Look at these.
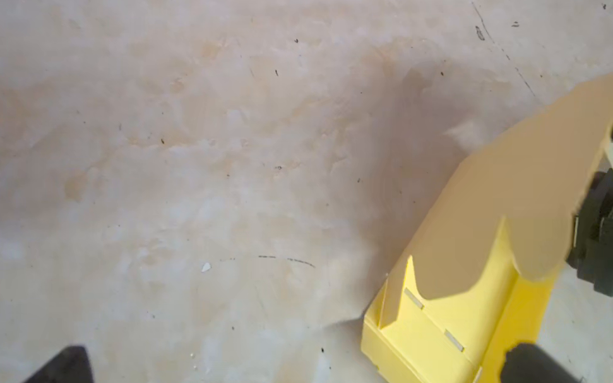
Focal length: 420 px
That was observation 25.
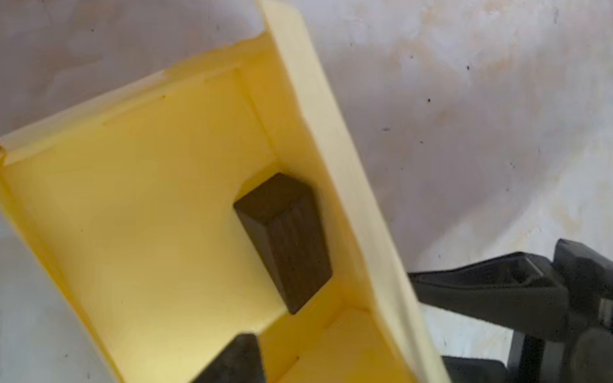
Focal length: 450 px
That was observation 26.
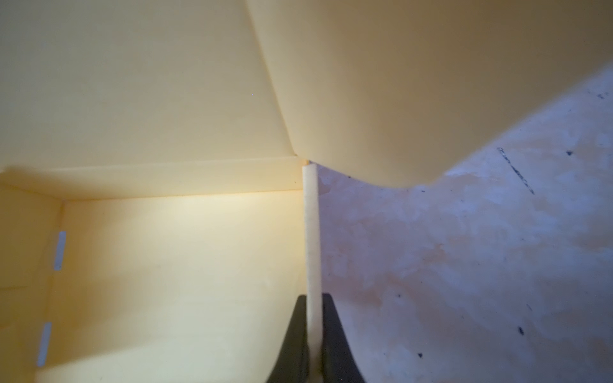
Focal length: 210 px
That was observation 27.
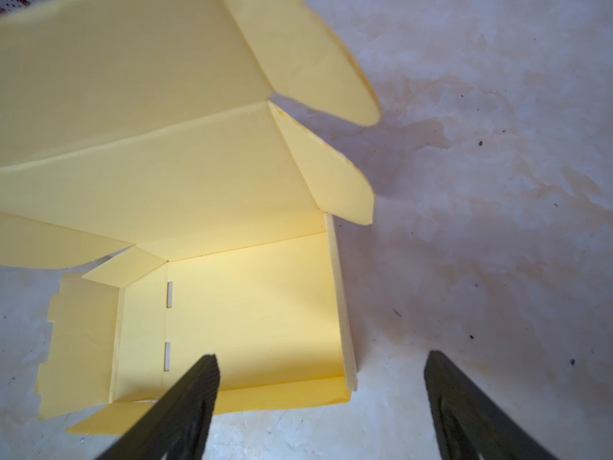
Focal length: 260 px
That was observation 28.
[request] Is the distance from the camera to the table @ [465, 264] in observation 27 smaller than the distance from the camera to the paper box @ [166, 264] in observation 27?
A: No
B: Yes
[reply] A: No
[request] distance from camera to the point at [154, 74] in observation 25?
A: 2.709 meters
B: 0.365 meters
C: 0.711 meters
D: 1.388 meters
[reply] B: 0.365 meters
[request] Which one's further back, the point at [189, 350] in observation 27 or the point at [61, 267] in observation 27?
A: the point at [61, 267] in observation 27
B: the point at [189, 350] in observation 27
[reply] A: the point at [61, 267] in observation 27
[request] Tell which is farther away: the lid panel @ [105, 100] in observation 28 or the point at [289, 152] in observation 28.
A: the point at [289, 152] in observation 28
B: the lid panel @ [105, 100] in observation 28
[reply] A: the point at [289, 152] in observation 28
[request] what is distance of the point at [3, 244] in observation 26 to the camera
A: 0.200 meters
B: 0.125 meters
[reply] A: 0.200 meters
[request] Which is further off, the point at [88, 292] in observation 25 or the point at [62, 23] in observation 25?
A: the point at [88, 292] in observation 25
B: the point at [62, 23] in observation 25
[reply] B: the point at [62, 23] in observation 25
